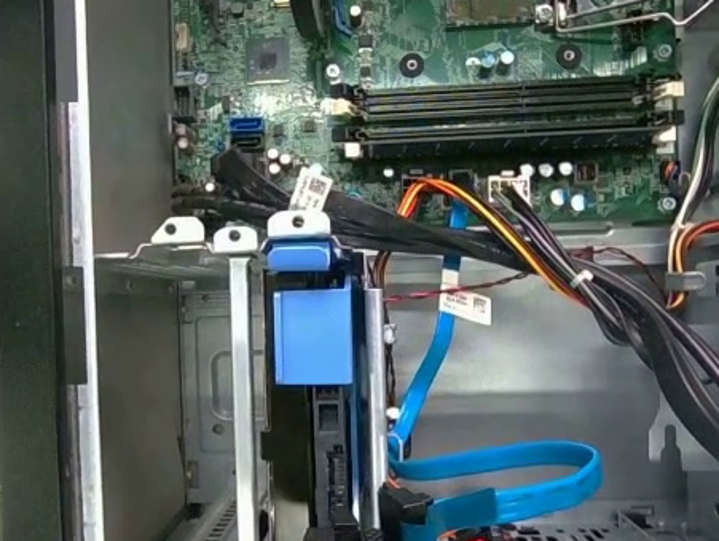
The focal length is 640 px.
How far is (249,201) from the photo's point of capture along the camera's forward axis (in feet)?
0.88

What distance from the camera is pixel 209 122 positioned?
0.32 metres

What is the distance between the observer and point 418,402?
26.3cm

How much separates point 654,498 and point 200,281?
0.844 ft

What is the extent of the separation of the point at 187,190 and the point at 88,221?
0.449ft

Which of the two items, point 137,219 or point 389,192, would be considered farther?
point 389,192

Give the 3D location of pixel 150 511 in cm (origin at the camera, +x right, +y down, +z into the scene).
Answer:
(-8.5, 9.8, 24.7)

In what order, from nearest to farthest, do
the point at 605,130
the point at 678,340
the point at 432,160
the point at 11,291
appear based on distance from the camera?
the point at 11,291
the point at 678,340
the point at 605,130
the point at 432,160

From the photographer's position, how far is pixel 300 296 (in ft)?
0.57

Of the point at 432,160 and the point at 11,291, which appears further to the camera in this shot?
the point at 432,160

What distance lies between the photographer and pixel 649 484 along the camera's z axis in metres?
0.33

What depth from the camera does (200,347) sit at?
0.33 metres

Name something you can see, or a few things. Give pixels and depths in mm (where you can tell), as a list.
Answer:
- grey metal drive cage (208, 401): 325 mm
- blue ribbon data cable (547, 497)
- blue-framed silver disk (318, 331): 174 mm

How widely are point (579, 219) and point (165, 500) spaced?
0.771 ft

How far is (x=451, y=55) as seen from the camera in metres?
0.32

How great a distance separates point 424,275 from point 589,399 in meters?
0.10

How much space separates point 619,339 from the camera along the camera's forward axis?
258mm

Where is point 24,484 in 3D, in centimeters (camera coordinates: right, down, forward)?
(-8.8, 5.6, 15.7)
